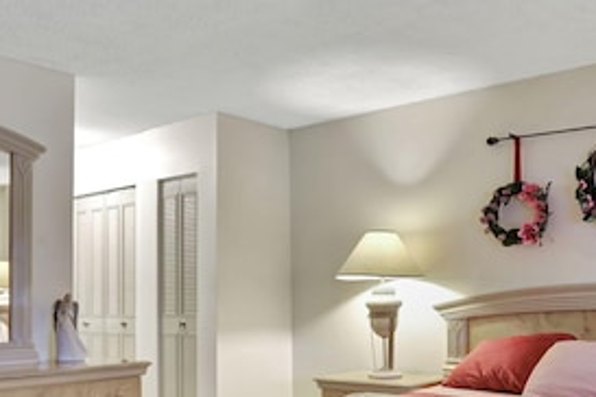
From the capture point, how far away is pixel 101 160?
5879 millimetres

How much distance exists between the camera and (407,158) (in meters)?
4.59

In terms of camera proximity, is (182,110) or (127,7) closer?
(127,7)

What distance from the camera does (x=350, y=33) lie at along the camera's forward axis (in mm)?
3472

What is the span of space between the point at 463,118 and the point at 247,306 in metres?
1.94

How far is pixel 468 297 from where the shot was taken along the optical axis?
4.10 meters

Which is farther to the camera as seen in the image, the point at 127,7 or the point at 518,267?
the point at 518,267

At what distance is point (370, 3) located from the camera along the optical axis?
3.12 m

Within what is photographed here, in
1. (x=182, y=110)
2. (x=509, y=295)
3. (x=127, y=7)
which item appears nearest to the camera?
(x=127, y=7)

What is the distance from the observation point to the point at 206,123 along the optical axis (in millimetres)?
4988

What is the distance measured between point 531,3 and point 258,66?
1534mm

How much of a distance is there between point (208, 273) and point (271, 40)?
1.83m

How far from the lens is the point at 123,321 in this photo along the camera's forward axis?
17.8 feet

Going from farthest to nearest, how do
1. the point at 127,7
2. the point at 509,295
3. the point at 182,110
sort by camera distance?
the point at 182,110
the point at 509,295
the point at 127,7

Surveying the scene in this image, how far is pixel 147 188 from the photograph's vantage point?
540 cm

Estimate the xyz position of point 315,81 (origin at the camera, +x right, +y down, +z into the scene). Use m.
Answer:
(0.13, -0.67, 4.20)

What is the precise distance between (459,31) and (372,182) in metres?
1.57

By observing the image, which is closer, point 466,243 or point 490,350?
point 490,350

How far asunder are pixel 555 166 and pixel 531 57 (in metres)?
0.63

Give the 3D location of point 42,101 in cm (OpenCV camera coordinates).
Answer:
(-134, -50, 408)

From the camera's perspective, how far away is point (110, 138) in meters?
5.71

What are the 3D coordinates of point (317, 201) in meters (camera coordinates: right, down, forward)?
(0.16, 0.04, 5.11)

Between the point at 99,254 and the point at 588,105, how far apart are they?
3.82 m
